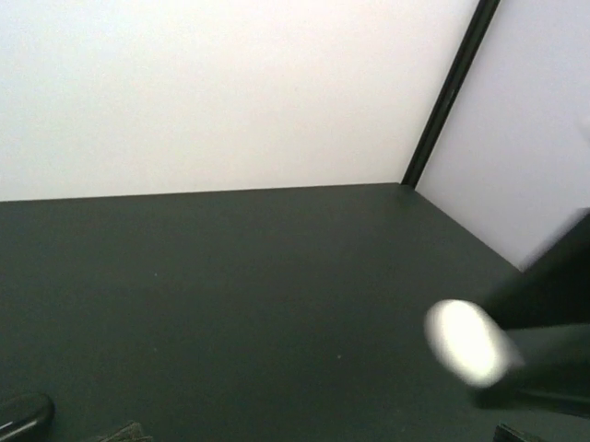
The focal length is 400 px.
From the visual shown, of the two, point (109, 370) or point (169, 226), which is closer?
point (109, 370)

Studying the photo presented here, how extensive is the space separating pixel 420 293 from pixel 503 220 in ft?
1.064

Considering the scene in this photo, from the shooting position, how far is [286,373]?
0.432 m

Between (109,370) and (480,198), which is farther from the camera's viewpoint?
(480,198)

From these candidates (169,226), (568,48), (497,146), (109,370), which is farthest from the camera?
(497,146)

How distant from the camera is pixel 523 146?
75.9cm

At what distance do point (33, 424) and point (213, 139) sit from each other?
467 millimetres

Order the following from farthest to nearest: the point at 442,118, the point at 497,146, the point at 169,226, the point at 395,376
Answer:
the point at 442,118, the point at 497,146, the point at 169,226, the point at 395,376

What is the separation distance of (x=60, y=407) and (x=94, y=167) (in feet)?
1.189

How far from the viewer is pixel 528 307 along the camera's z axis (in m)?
0.194

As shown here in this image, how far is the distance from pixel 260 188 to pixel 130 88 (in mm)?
291

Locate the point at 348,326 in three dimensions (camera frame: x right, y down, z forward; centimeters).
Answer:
(7.0, 13.7, 51.5)

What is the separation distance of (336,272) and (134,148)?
0.359m

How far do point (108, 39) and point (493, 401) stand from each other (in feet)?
1.877

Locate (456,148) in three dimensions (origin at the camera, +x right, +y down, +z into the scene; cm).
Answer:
(36.7, -16.4, 88.8)

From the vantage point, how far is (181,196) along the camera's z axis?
2.223 feet

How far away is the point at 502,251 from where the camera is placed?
2.645 ft

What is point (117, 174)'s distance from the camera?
0.629 meters

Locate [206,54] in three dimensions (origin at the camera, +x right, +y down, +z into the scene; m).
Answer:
(-0.127, -0.243, 0.594)

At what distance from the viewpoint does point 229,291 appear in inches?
20.33

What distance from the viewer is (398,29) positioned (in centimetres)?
73.3

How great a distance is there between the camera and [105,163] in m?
0.611

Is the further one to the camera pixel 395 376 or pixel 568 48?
pixel 568 48
